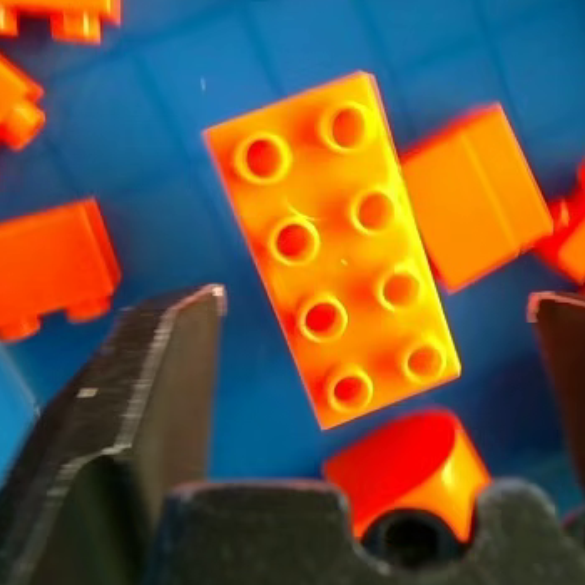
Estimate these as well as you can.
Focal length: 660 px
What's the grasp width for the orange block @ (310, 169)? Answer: 2.8 centimeters
